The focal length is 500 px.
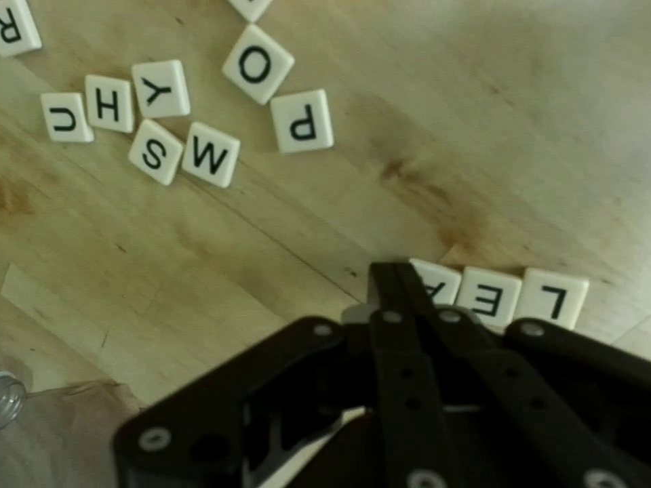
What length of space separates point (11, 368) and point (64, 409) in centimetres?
3.7

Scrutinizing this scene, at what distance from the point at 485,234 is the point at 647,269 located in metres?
0.048

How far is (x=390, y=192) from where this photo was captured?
0.170 m

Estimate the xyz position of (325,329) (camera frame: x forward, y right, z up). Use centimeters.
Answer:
(11.9, 0.0, -2.0)

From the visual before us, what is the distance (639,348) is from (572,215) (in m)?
0.052

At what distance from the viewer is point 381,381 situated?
9.5 centimetres

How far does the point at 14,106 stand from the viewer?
197mm

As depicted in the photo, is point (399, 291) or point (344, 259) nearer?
point (399, 291)

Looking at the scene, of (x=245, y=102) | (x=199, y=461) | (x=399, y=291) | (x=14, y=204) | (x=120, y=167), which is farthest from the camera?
(x=14, y=204)

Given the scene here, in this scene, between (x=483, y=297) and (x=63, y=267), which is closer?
(x=483, y=297)

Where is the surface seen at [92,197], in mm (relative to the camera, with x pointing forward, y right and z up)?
(204, -98, 20)

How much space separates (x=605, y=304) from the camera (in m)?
0.166

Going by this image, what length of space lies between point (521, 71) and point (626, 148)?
0.121 ft

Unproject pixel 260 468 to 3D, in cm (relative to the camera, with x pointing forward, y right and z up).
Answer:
(9.7, -1.3, -4.4)

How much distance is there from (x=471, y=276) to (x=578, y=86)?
0.215 feet

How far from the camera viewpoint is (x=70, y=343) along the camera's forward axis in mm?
243

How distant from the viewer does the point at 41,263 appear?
0.744 feet

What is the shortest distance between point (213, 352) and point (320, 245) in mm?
76

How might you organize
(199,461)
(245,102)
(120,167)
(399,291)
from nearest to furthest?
(199,461), (399,291), (245,102), (120,167)

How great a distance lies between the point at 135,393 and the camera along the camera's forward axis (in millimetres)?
244

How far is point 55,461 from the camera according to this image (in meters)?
0.282

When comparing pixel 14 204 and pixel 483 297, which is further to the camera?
pixel 14 204

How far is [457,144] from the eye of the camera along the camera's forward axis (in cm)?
15.9
